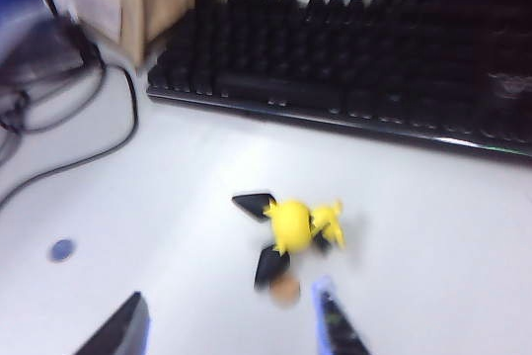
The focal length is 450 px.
Which side would I find the coin seen at (285, 290) on relative to my fingers, left or right?

Right

Side offset from my fingertips to the doll seen at (298, 221) (cm)?

2.3 cm to the right

Report the distance the doll seen at (298, 221) lies ahead of the fingertips along the gripper's heading. In cm, please.

15.8 cm

Question for the scene: gripper goes 5.4 cm ahead in its facing direction — is the coin seen at (285, 290) still beyond it? Yes or no?

Yes

